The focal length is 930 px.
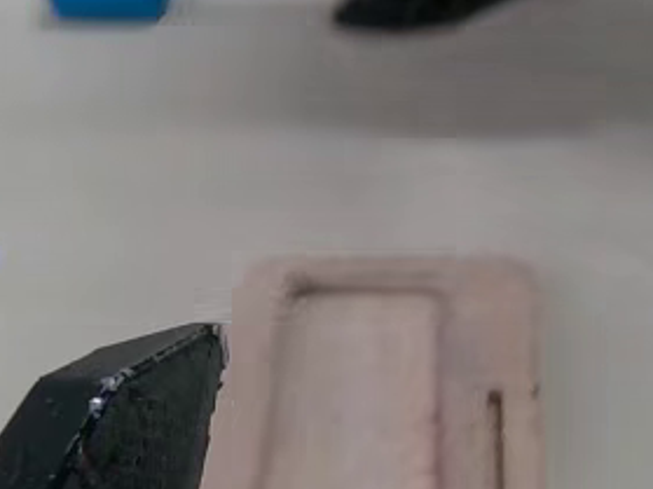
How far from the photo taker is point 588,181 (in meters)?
0.210

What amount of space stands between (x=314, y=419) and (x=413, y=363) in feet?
0.073

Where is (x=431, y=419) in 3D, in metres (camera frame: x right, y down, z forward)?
(0.020, 0.034, 0.174)

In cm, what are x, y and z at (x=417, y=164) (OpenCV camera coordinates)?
(2.2, -1.9, 21.8)

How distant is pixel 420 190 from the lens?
0.700ft

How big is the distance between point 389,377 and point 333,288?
0.025 meters

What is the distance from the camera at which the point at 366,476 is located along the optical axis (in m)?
0.169

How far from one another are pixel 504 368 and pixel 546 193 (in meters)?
0.050

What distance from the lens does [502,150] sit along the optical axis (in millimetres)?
218

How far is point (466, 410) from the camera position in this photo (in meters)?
0.174

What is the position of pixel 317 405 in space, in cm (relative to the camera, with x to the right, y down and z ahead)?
(-0.1, 3.1, 17.9)

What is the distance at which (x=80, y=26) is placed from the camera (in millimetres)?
261

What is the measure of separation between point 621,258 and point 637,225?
0.034 ft

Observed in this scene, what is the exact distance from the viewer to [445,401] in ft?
0.576

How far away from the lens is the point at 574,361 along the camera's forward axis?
18.1cm

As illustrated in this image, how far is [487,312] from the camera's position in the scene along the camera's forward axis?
0.188m
